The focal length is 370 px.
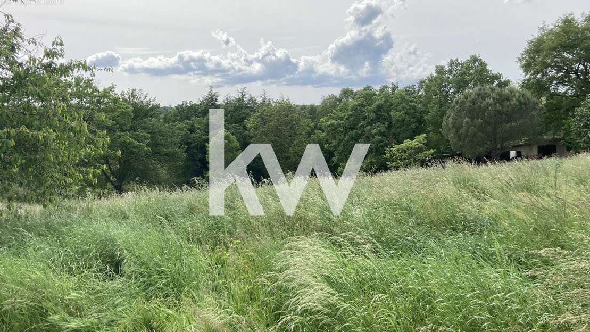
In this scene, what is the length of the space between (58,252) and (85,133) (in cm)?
332

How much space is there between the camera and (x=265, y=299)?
132 inches

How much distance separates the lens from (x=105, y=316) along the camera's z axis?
10.8ft

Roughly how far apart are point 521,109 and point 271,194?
2983 cm

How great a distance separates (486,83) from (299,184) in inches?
1422

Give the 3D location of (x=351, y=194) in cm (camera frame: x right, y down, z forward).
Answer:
(98, 49, 636)

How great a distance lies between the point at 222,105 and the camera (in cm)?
4839

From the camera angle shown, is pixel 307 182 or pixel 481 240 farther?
pixel 307 182

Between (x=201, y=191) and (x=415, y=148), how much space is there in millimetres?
23951

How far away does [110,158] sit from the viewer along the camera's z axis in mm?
31801

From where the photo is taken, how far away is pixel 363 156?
36467mm

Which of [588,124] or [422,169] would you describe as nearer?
[422,169]

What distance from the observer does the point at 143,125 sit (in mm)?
36253

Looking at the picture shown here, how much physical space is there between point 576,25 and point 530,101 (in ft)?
29.1

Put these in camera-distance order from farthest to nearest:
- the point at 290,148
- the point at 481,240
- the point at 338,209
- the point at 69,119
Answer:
the point at 290,148 → the point at 69,119 → the point at 338,209 → the point at 481,240

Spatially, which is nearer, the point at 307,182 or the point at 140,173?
the point at 307,182

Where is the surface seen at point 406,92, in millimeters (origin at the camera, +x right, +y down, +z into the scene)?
(12332, -8090, 40476)

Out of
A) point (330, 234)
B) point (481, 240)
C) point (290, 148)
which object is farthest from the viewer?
point (290, 148)

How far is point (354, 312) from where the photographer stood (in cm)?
287

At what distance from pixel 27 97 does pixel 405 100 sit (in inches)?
1436

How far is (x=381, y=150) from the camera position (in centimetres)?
3711

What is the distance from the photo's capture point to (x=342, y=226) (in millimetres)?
4794

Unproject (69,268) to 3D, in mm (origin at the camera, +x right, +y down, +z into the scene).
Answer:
(-2676, 1217, 4318)
